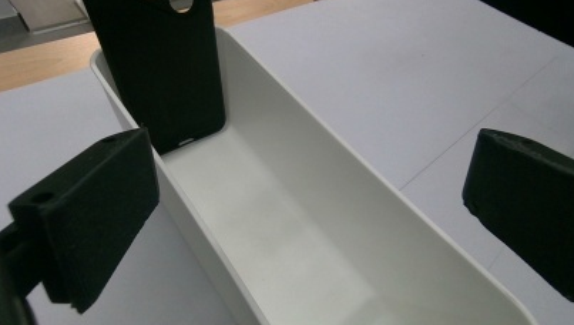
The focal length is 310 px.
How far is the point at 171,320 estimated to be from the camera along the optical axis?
19.4 cm

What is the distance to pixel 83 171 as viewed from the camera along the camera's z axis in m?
0.064

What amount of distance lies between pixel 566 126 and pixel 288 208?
0.373 meters

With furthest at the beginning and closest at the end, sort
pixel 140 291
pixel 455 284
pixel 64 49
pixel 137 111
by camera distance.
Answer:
pixel 64 49, pixel 137 111, pixel 140 291, pixel 455 284

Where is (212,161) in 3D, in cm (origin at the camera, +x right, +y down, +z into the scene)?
(-6.5, -0.1, 27.2)

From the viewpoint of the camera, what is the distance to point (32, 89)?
301 millimetres

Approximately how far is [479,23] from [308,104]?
0.387 meters

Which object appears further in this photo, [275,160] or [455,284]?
[275,160]

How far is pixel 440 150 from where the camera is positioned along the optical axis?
32.1 centimetres

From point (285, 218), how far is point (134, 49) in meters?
0.161

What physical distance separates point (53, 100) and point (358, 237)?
0.304 meters

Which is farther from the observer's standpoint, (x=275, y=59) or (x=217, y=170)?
(x=275, y=59)

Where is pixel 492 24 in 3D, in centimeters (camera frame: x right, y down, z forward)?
(34.7, -23.3, 51.7)

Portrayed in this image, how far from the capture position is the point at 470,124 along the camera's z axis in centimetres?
35.3

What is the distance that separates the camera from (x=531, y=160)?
0.226 ft

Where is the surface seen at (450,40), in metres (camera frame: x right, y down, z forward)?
(0.249, -0.185, 0.466)

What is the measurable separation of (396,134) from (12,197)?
0.338 meters

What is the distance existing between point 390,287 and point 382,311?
0.024 m

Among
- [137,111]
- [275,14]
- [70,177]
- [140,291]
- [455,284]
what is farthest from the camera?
[275,14]

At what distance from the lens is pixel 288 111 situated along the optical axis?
0.210 metres

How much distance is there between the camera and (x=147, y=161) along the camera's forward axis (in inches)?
3.34

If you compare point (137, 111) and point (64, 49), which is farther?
point (64, 49)

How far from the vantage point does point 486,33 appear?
496 mm
